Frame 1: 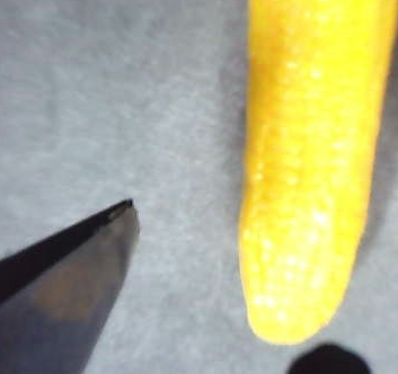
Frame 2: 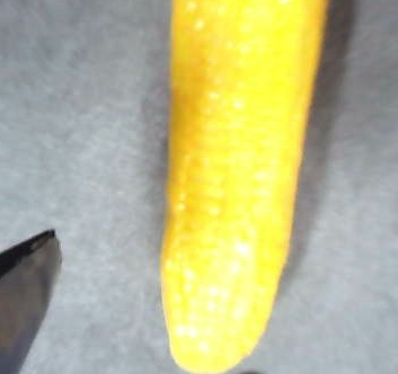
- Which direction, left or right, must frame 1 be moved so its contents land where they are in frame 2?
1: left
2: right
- 1
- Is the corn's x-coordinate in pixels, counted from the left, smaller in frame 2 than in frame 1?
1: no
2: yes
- 2
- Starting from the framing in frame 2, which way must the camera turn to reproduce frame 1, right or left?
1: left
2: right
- 1
